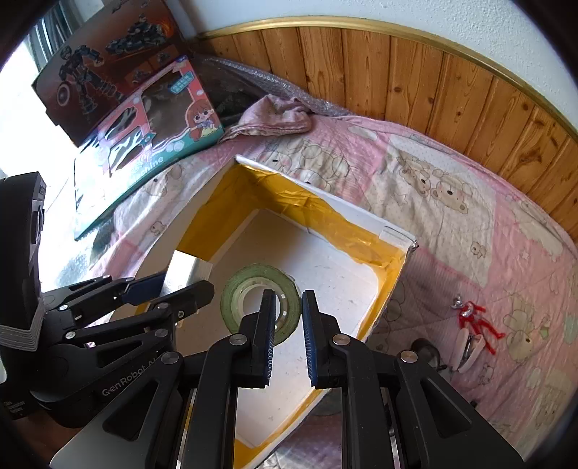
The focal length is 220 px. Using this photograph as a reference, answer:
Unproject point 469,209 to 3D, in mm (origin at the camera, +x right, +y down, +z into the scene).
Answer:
(330, -54, 298)

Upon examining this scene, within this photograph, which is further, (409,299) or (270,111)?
(270,111)

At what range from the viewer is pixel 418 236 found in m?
0.298

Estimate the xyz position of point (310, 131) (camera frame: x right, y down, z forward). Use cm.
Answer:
(5.1, -23.2, 43.6)

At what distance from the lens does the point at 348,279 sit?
0.294 meters

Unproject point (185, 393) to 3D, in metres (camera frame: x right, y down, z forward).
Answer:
(-0.033, 0.051, 0.055)

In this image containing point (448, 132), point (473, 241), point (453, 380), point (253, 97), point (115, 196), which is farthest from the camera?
point (253, 97)

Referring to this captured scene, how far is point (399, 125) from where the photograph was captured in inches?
14.91

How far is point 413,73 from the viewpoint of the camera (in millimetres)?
266

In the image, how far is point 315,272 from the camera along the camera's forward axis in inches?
12.04

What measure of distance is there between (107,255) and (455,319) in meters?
0.646

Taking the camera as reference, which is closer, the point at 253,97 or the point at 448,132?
the point at 448,132

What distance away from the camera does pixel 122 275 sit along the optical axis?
36.8 centimetres

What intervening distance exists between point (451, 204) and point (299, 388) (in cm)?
37.9

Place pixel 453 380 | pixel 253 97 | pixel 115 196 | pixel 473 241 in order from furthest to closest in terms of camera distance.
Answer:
pixel 253 97 > pixel 115 196 > pixel 473 241 > pixel 453 380

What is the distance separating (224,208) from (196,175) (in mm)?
170

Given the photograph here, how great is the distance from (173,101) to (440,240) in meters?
0.609

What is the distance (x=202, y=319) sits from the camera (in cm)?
29.8

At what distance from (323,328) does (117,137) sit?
2.112ft

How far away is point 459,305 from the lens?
23.7cm

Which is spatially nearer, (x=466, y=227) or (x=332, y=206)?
(x=332, y=206)

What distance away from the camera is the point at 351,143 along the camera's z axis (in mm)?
401

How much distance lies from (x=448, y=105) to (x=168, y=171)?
0.567m
